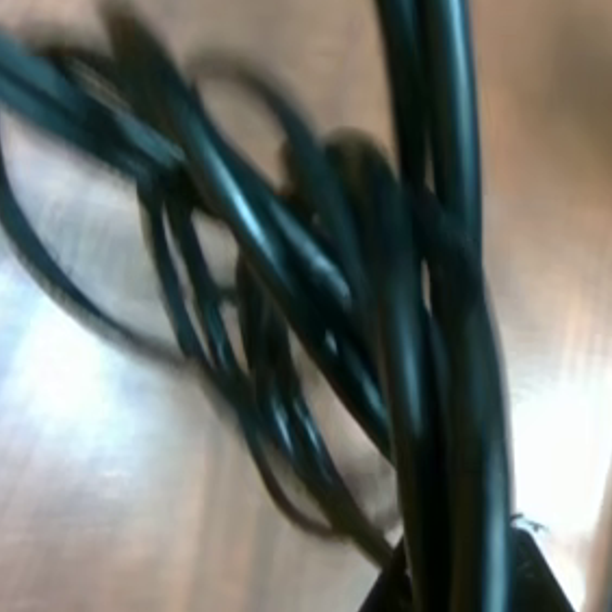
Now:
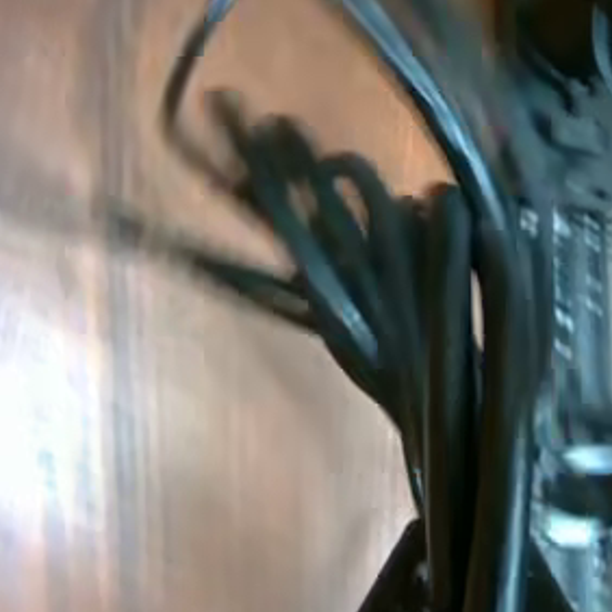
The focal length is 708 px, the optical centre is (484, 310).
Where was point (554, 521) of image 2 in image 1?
out of view
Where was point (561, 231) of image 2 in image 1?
out of view
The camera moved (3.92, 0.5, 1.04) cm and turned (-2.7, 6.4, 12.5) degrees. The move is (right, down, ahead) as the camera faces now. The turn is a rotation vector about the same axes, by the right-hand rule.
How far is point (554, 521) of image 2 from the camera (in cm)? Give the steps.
Same point in image 1: out of view, so can't triangulate
Depth ≈ 34.0 cm
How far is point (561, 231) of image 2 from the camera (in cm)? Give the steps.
Same point in image 1: out of view, so can't triangulate
Depth ≈ 37.9 cm
